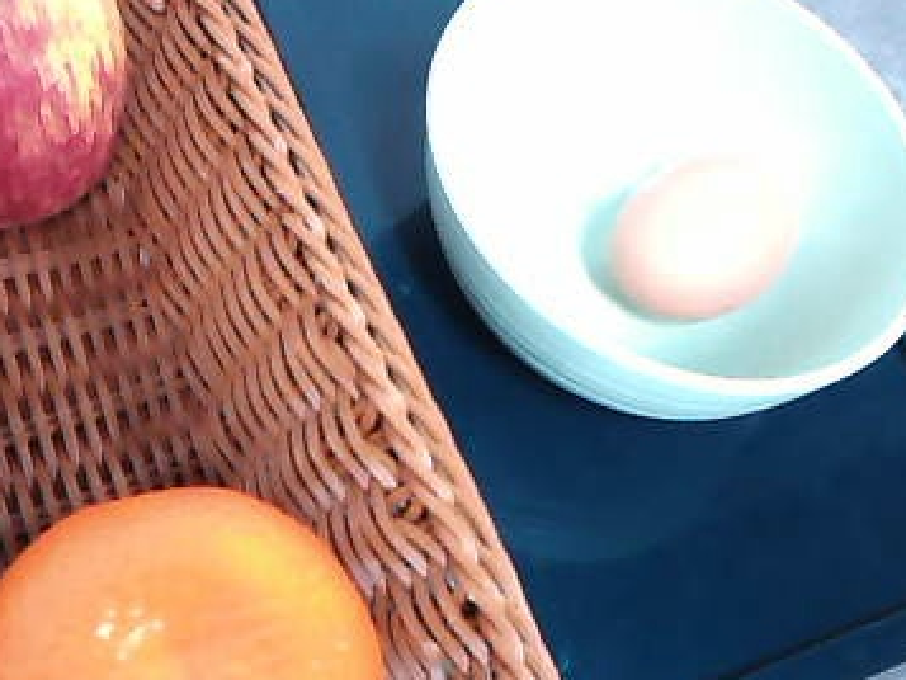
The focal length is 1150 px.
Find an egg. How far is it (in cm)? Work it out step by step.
Pixel: (701, 239)
Opposite edges: (610, 238), (795, 238)
Size in pixels = 795 - 610 = 185 px
True size ≈ 5.3 cm
Depth = focal length · true size / size in pixels = 1150 · 5.3 / 185 = 32.9 cm
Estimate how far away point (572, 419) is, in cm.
32.2
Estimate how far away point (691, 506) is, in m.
0.32
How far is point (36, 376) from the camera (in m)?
0.27
